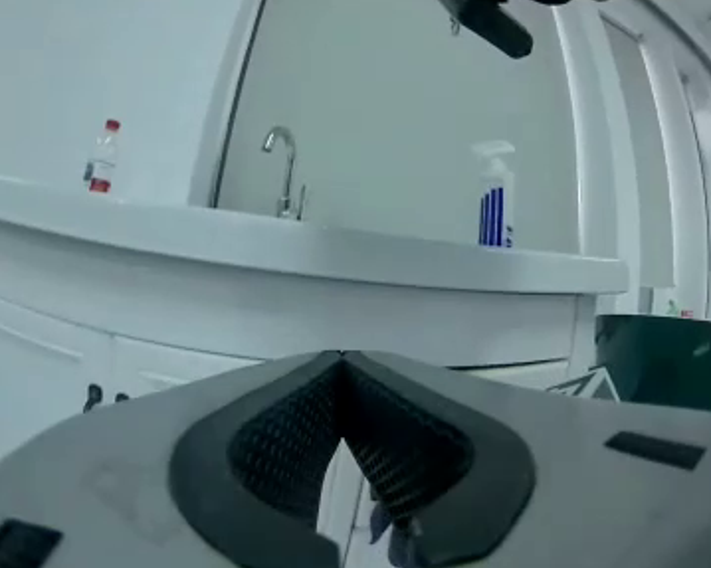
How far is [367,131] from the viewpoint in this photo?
3.003 feet

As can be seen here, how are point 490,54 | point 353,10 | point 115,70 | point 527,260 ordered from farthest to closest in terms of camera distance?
point 490,54, point 353,10, point 115,70, point 527,260

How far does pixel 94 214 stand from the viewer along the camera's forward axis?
0.214m

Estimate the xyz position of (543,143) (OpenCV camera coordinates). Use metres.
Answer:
(0.836, -0.568, 1.090)

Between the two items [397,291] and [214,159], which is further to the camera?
[214,159]

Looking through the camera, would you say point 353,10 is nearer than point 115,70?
No

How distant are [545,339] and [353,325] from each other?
10.77 inches

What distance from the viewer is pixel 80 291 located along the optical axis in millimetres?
249

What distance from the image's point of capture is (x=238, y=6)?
2.009ft

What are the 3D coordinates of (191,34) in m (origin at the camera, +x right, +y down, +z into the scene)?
(-0.484, -0.703, 0.595)

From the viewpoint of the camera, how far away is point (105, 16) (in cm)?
51.1

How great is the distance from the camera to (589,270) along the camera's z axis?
13.75 inches

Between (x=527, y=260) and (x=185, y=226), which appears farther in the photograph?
(x=527, y=260)

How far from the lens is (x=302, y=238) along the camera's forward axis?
0.261 meters

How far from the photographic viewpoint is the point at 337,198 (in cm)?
92.1

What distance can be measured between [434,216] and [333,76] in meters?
0.614

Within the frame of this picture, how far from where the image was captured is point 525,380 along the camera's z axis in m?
0.384

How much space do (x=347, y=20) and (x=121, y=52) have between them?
32.11 inches

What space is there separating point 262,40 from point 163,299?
1.028 meters

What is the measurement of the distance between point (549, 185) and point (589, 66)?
0.701m

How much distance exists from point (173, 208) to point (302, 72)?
900 mm

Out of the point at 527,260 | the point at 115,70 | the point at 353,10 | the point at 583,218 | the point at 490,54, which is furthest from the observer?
the point at 583,218

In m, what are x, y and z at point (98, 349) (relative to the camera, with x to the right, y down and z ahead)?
(-0.268, 0.084, 0.262)
